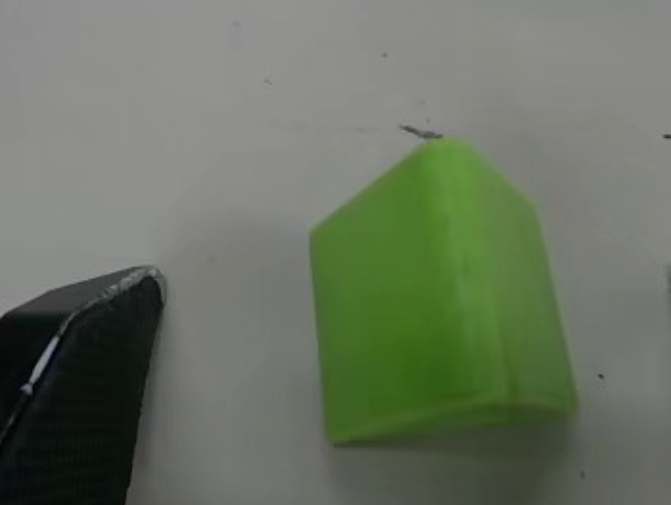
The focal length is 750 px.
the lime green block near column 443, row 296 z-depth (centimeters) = 7.5
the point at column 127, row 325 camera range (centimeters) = 8.8
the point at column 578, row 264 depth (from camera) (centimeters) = 10.2
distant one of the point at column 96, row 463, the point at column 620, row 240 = point at column 620, row 240
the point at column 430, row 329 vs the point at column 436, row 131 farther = point at column 436, row 131
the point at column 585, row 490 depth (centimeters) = 9.2
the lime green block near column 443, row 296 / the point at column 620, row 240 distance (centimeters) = 4.0
